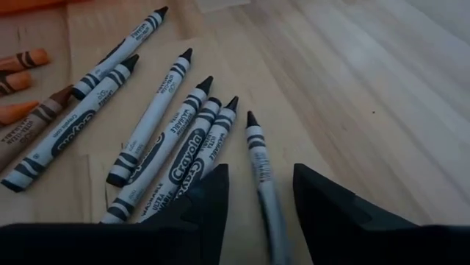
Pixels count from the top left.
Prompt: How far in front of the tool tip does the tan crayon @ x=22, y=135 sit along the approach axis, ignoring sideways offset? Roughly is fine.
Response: 12 mm

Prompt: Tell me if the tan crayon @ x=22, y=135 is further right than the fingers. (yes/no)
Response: no

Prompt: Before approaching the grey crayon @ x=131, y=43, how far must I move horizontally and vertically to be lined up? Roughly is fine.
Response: 78 mm to the left and 56 mm up

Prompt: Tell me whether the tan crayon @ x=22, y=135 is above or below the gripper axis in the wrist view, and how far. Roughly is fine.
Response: 14 mm up

